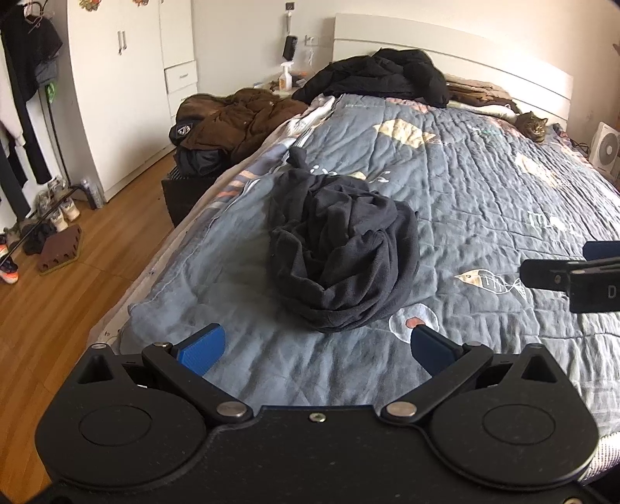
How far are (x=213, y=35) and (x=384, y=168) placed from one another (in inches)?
77.99

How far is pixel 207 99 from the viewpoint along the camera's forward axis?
110.2 centimetres

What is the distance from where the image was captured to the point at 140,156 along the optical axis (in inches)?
62.06

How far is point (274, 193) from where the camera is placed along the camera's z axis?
55.6cm

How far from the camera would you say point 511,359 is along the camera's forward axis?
77 millimetres

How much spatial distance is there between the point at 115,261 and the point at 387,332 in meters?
1.24

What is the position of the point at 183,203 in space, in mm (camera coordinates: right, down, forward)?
(-543, -214, 1074)

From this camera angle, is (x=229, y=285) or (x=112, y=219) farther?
(x=112, y=219)

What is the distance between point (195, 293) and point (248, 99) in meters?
1.04

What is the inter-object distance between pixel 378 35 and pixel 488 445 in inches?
77.55

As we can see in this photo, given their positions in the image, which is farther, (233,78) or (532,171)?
(233,78)

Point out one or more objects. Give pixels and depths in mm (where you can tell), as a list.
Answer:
- wooden floor [47,310]
- headboard [457,50]: 1310 mm

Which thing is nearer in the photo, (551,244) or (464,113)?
(551,244)

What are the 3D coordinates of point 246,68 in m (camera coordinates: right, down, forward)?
(-0.526, -1.385, 1.780)

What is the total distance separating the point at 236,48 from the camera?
1683mm

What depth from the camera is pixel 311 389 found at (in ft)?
0.97

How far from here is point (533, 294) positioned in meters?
0.39

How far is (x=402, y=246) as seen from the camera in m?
0.40
